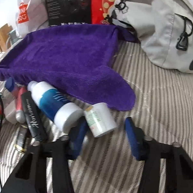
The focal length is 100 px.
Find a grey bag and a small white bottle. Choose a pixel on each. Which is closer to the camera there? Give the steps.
Grey bag: at (177, 35), depth ≈ 12.0 cm
Small white bottle: at (99, 119), depth ≈ 9.9 cm
Compare the depths: 9.9 < 12.0
Closer: small white bottle
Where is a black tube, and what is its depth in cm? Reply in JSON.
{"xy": [32, 114], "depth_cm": 10.4}
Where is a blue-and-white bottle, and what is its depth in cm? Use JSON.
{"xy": [55, 103], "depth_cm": 9.8}
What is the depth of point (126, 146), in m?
0.107
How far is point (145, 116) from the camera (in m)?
0.130
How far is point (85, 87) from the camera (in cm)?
12.0
